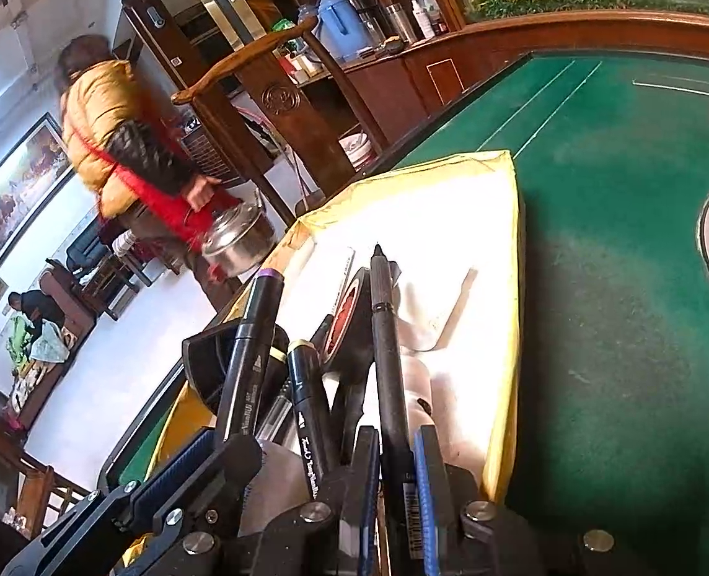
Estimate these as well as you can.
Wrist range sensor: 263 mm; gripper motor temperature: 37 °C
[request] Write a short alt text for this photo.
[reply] A gripper reaches into a yellow-edged container of pens on a green-topped table while a person carries a metal kettle nearby.
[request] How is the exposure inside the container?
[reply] Very bright, with washed-out white areas.
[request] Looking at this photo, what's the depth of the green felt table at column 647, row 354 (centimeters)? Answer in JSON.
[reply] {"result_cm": 13.3}
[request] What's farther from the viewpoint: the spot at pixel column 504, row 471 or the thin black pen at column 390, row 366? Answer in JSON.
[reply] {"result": "thin black pen at column 390, row 366"}
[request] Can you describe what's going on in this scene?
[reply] A black gripper is positioned around a pen in a yellow-rimmed container that holds several pens and other items, resting on a green-topped table. Behind it, a person in a yellow and red outfit walks by with a metal kettle, and another person is farther back on the left. The room also has wooden furniture and a framed picture on the wall.
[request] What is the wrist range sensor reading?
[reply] 263 mm
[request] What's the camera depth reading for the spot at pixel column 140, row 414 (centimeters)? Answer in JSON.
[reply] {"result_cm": 29.5}
